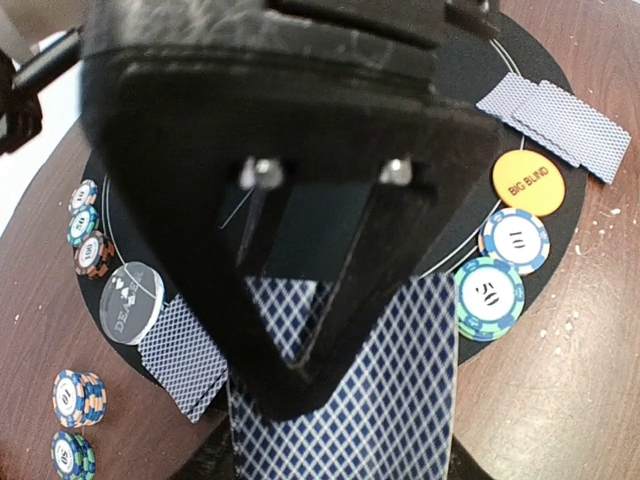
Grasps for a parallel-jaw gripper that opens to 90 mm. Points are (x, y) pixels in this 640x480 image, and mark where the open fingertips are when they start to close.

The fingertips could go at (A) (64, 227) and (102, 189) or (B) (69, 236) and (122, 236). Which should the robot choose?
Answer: B

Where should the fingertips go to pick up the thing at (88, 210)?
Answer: [[68, 250], [107, 208]]

